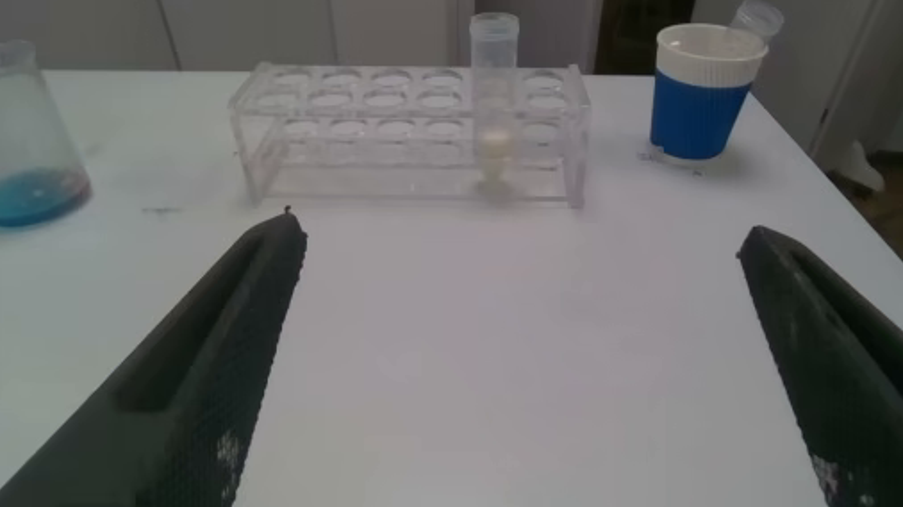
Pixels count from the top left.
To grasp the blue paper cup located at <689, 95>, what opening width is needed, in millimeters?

63 millimeters

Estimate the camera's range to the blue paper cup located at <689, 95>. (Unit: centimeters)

41.7 centimeters

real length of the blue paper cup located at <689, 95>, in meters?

0.103 meters

